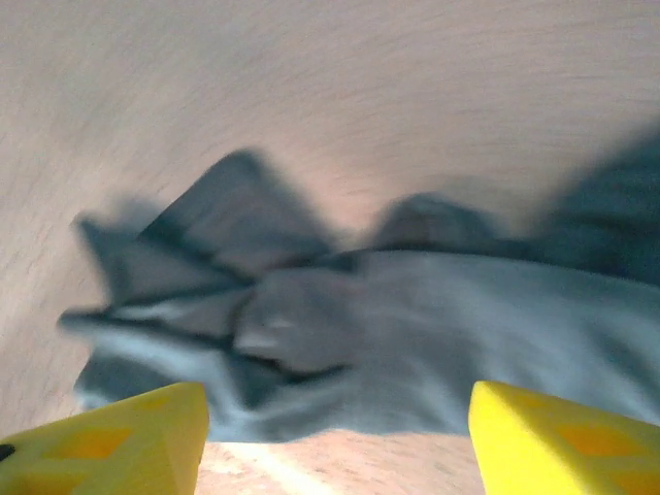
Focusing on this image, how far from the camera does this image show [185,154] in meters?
0.318

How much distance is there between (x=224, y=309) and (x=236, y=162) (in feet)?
0.387

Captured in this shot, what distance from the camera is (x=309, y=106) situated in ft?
0.990

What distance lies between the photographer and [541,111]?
10.43 inches

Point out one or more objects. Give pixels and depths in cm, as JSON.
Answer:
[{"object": "grey t-shirt", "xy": [413, 330], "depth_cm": 21.8}]

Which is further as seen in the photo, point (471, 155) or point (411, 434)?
point (471, 155)

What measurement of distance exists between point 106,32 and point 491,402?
42.8cm

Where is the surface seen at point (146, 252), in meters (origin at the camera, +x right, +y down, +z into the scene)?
(-0.125, 0.000, 0.272)

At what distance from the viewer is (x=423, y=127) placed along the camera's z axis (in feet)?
0.920

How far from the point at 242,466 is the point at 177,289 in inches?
4.99

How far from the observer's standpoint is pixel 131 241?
10.78 inches

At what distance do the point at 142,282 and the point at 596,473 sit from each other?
0.263 meters

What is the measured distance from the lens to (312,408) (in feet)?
0.744

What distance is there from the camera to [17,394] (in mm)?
315

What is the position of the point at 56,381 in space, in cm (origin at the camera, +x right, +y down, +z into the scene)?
(-21.4, 10.0, 31.0)

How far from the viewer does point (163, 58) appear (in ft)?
1.113

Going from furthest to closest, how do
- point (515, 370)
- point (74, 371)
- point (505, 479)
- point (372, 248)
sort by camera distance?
1. point (74, 371)
2. point (372, 248)
3. point (515, 370)
4. point (505, 479)

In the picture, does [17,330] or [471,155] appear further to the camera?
[17,330]
